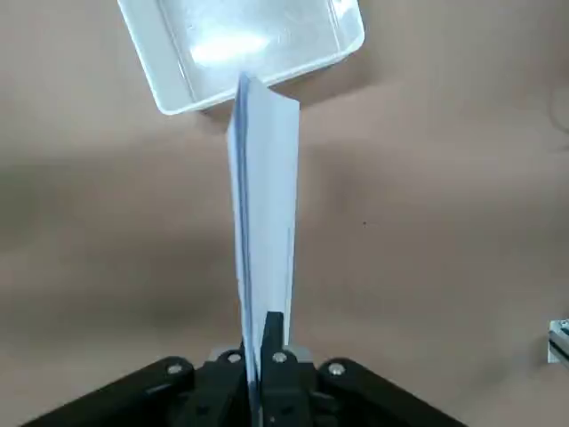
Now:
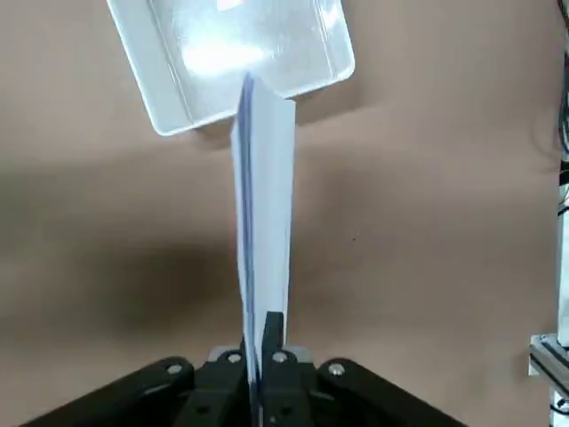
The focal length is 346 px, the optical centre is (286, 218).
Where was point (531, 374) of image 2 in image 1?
[550, 361]
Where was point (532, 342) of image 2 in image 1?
[551, 328]
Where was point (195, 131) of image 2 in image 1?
[200, 112]
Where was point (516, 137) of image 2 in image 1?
[533, 113]
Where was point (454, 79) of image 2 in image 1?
[467, 53]
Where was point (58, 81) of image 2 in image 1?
[61, 65]
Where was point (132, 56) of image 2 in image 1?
[134, 33]
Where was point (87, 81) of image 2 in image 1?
[90, 65]
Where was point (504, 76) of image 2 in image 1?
[520, 48]
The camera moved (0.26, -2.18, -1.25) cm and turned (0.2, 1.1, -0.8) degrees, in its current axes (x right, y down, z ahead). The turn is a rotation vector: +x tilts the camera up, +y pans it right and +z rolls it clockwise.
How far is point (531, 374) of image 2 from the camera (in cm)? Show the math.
In image 1: (550, 361)
Lens distortion: small
Corrected for the turn = (550, 361) rotated by (-0.2, -1.1, 0.8) degrees = (538, 364)
Shift in y = 364 − 374 = -10 px
Pixels from centre = 364 − 218 = 146 px
Depth = (focal length × move down − pixels from centre × move ahead) / shift = (346 × (-2.18) − 146 × (-1.25)) / (-10) = (-754.28 − (-182.5)) / (-10) = -571.78 / (-10) = 57.2 cm
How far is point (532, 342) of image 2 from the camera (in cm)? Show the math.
In image 1: (551, 328)
Lens distortion: small
Corrected for the turn = (551, 328) rotated by (-0.2, -1.1, 0.8) degrees = (539, 331)
Shift in y = 331 − 342 = -11 px
Pixels from centre = 331 − 218 = 113 px
Depth = (focal length × move down − pixels from centre × move ahead) / shift = (346 × (-2.18) − 113 × (-1.25)) / (-11) = (-754.28 − (-141.25)) / (-11) = -613.03 / (-11) = 55.7 cm
